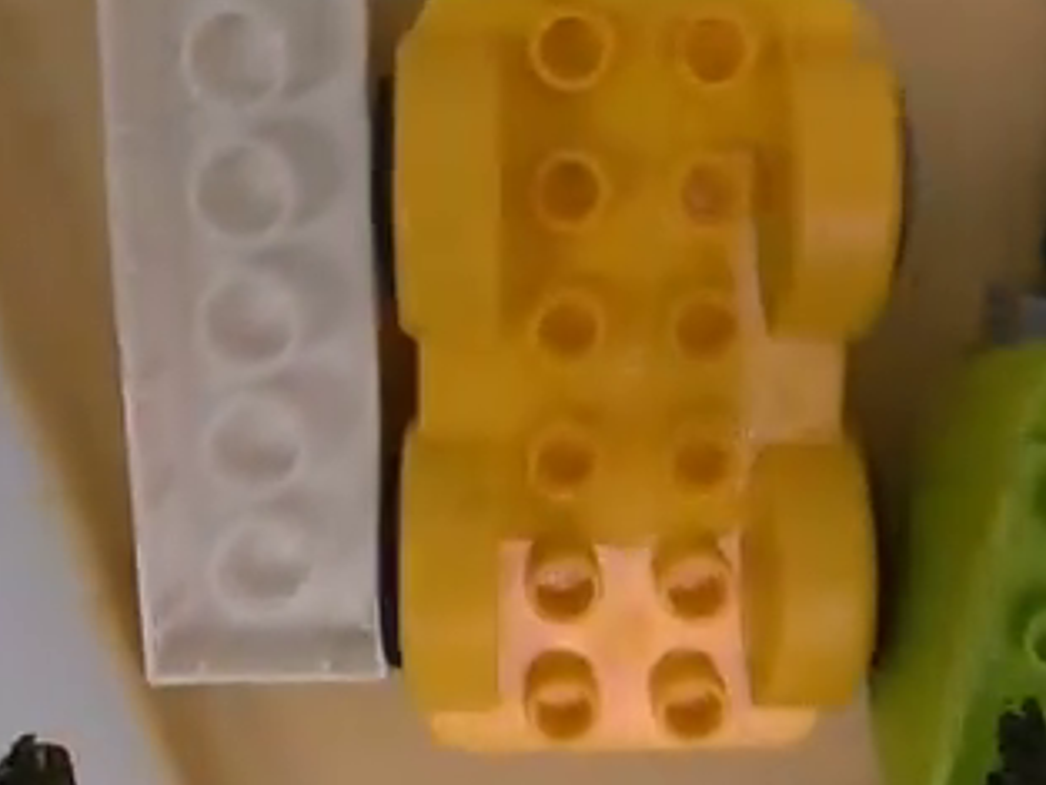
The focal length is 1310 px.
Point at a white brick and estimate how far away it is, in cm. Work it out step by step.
Location: (245, 298)
Endpoints: (114, 307), (377, 296)
Span in pixels = √((377 − 114)² + (307 − 296)²) = 263 px
Actual span ≈ 3.4 cm
Depth = focal length × actual span / span in pixels = 1310 × 3.4 / 263 = 16.9 cm
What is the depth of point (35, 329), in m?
0.18
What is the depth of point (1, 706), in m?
0.19
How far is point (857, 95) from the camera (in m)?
0.15
